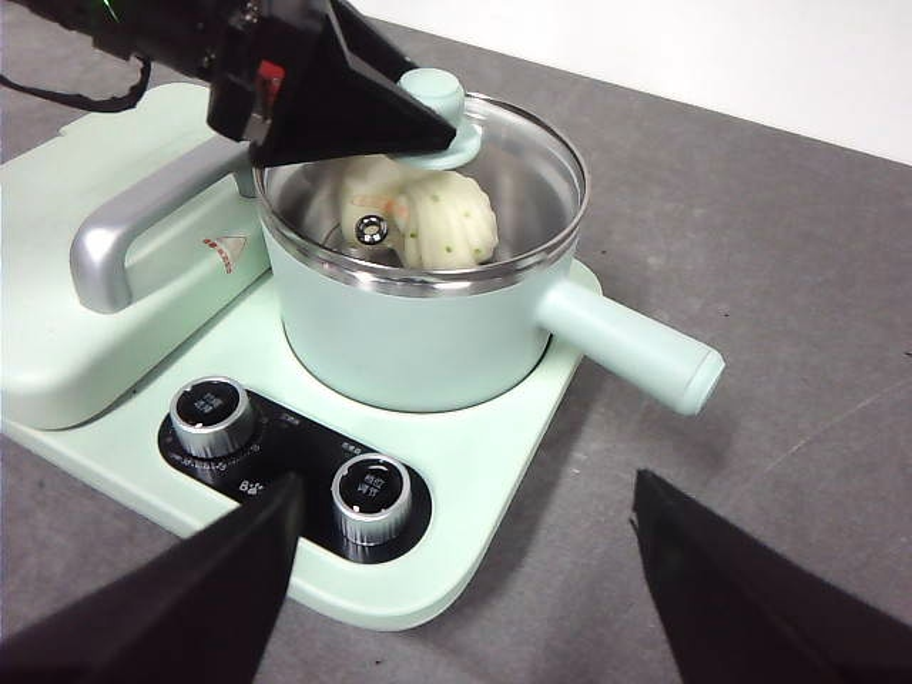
For pointing at the speckled twisted bun located at (443, 214), the required shift in the wrist image is up.
Seen from the camera, the speckled twisted bun located at (443, 214) lies at a depth of 30.9 centimetres.
In the photo, the steamer located at (415, 319) is found to the left of the gripper.
The forward offset of the steamer located at (415, 319) from the gripper's fingertips along the gripper's pointing direction is 15.3 centimetres.
